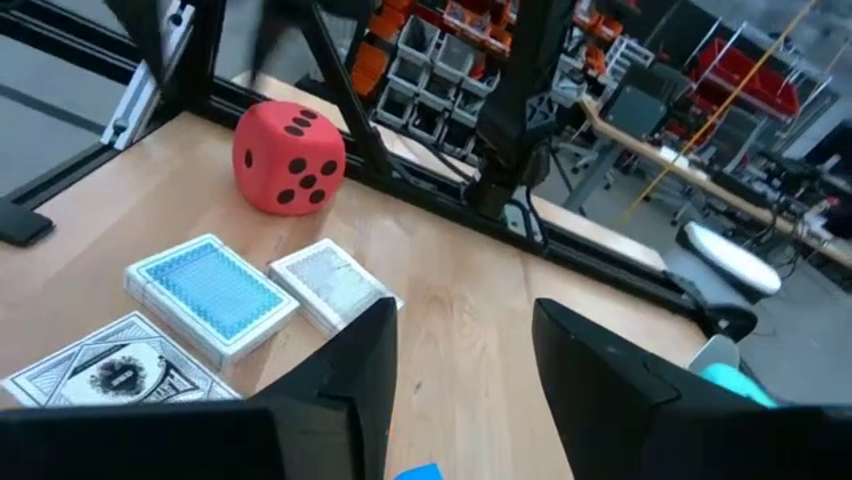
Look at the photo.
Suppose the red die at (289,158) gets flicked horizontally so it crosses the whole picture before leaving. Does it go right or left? right
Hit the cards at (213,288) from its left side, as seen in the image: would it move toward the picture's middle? yes
